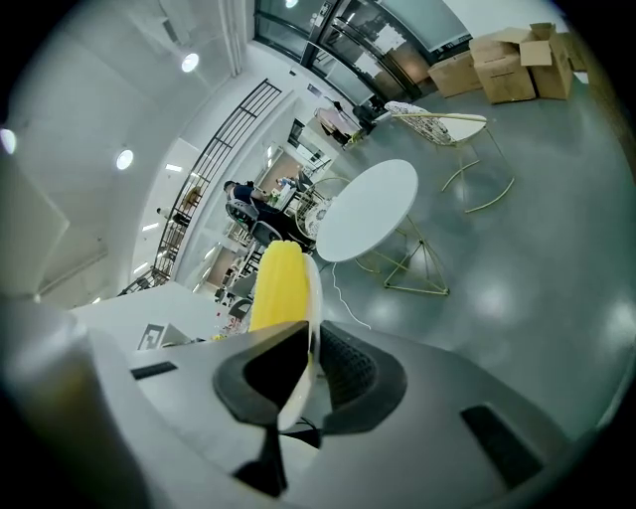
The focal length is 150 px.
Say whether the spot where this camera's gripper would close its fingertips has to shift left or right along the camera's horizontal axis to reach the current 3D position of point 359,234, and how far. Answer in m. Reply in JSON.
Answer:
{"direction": "right", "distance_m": 0.142}

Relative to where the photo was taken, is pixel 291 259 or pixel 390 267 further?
pixel 390 267

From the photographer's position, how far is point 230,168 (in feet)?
12.87

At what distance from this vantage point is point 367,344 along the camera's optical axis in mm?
71

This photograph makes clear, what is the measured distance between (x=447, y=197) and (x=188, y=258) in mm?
6539

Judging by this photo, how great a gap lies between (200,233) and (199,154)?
256.0 cm

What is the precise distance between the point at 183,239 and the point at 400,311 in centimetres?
589.9

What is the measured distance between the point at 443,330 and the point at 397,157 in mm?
2163

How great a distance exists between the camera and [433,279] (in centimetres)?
75.0

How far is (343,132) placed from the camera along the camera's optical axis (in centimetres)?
366.9

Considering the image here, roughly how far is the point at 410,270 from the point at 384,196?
0.66m

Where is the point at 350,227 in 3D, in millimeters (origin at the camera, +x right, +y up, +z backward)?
(122, 90, -545)

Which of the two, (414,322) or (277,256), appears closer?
(277,256)

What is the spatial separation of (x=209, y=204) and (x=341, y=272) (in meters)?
4.77

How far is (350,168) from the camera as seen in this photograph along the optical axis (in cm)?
305.2

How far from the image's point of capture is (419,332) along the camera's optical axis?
668 millimetres

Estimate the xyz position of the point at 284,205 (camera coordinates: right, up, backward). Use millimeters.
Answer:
(-483, 686, -2161)

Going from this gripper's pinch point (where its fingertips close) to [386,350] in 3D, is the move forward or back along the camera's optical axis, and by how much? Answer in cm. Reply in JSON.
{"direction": "back", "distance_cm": 4.3}

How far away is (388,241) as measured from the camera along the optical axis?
1.20m

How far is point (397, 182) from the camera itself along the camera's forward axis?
0.45 metres

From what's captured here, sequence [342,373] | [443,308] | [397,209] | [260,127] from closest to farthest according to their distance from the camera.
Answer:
[342,373] → [397,209] → [443,308] → [260,127]

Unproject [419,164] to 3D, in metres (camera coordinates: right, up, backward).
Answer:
(1.123, 0.952, -1.329)

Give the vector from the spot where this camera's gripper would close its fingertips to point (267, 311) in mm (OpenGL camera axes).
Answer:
(-34, 2, -12)

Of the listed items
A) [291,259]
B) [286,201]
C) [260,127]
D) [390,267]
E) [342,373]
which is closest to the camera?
[342,373]

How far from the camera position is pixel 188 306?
2.62 metres

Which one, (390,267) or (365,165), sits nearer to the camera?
(390,267)

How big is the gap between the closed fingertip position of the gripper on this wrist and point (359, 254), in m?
0.34
